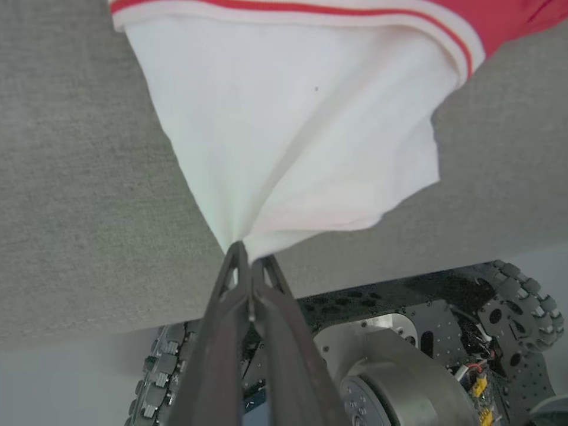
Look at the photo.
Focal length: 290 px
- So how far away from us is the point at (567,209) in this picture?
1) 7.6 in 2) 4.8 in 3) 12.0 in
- 1)
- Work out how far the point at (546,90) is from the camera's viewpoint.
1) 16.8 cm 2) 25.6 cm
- 1)
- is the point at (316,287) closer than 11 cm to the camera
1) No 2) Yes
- 1)
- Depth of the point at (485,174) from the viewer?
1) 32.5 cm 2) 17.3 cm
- 2)
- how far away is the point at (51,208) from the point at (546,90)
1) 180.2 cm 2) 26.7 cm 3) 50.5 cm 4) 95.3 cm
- 2)
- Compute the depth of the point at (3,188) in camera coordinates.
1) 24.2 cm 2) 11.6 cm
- 2)
